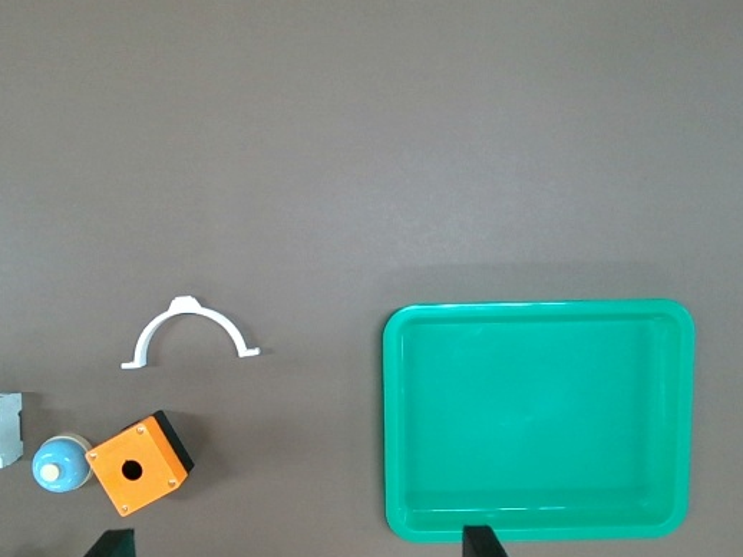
Query: Which side edge of the image is the orange box at (142, 462) close to, right or left?
Result: Left
Query: Which of the orange box at (142, 462) or the green tray at (538, 418) would be the wrong answer to 'which is bigger in real life?'
Result: The orange box
Query: Is it false that the green tray at (538, 418) is smaller than the orange box at (142, 462) in real life?
Result: Yes
